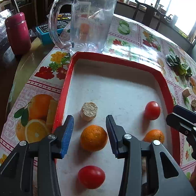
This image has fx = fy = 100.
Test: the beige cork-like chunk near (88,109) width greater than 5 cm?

no

